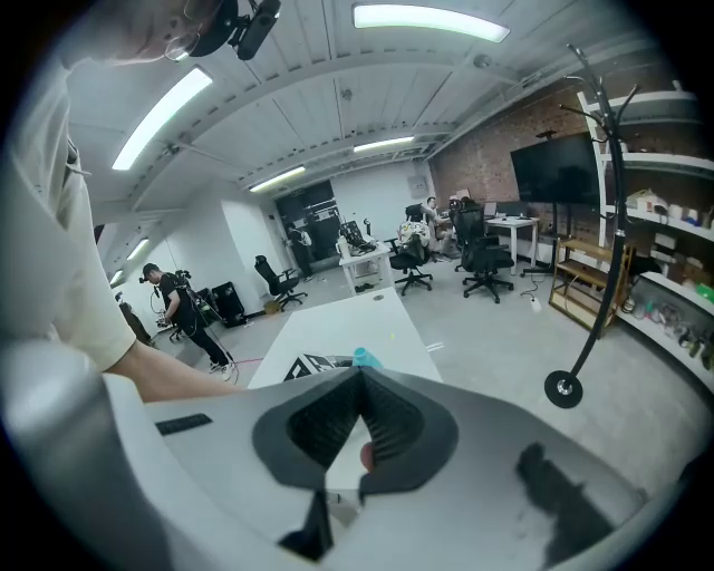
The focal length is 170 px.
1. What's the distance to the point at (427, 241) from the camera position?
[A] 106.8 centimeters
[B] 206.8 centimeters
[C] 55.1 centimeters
B
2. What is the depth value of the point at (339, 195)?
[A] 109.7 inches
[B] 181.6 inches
B
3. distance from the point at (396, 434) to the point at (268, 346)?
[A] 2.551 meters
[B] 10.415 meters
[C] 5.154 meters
A
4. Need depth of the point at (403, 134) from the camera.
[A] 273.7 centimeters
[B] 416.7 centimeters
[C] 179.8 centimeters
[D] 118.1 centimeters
A
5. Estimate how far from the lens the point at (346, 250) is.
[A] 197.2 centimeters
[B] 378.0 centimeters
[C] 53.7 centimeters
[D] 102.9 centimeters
A
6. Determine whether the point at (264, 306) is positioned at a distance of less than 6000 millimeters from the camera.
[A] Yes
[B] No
A
